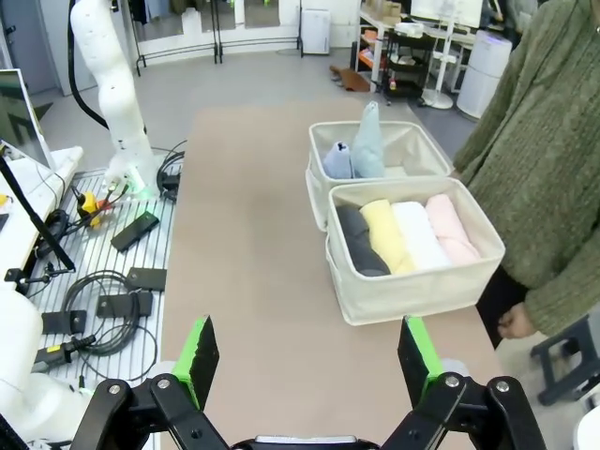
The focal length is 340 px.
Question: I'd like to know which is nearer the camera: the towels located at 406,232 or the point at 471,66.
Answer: the towels located at 406,232

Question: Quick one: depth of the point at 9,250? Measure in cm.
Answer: around 76.2 centimetres

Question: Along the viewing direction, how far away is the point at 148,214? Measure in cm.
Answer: around 94.6 centimetres

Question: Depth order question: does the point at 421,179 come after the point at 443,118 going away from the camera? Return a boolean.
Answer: false

